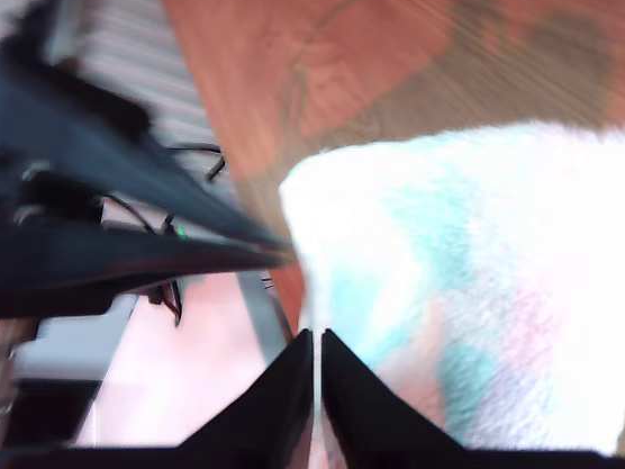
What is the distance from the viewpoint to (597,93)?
14.6 centimetres

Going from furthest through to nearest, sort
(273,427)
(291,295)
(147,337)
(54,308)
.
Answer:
1. (147,337)
2. (291,295)
3. (54,308)
4. (273,427)

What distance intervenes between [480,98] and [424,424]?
13.5cm

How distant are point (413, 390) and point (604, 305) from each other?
0.228ft

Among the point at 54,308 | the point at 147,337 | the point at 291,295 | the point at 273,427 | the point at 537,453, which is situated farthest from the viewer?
the point at 147,337

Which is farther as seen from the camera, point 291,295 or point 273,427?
point 291,295

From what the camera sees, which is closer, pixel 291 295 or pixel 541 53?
pixel 541 53

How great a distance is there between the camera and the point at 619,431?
0.128 meters

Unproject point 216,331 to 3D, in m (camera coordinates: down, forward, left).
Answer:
(0.068, 0.357, 0.068)

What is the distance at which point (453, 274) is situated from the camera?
176mm

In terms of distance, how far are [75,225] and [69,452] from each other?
0.294ft

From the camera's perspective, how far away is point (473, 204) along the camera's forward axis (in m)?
0.176

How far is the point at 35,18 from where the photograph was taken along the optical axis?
154mm

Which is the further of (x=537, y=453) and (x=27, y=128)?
(x=27, y=128)

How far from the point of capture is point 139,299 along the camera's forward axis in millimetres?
547

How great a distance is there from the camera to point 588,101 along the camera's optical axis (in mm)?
148

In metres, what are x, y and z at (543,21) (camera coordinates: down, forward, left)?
(-0.068, 0.165, -0.074)

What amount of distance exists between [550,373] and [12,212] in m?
0.157

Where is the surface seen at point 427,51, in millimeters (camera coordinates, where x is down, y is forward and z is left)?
(-76, 214, -48)

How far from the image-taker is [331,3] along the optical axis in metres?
0.293

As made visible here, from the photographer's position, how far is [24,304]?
0.147 meters

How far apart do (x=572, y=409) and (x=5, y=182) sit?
0.167 meters
